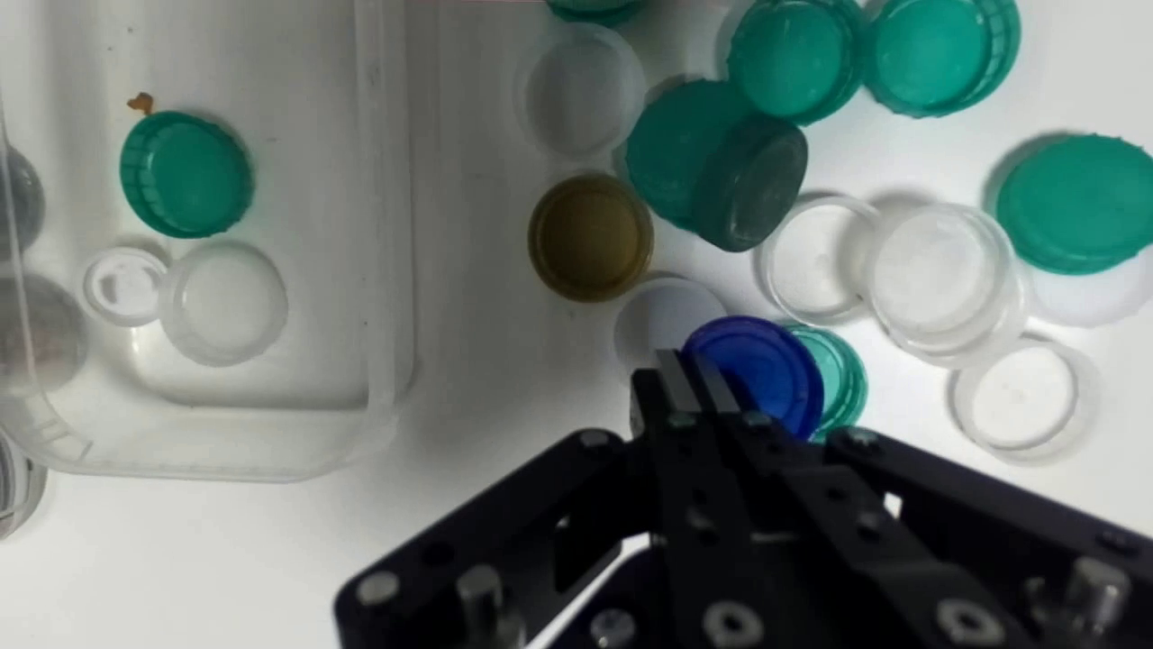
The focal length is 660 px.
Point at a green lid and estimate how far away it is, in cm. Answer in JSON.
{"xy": [186, 173], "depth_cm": 21.6}
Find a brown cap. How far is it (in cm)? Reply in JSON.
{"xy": [590, 237], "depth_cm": 21.4}
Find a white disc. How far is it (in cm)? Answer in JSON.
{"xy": [662, 311], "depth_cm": 21.8}
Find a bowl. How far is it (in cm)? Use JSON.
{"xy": [383, 198], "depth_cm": 22.1}
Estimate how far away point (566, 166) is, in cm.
21.5
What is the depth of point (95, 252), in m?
0.229
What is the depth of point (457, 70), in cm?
21.3
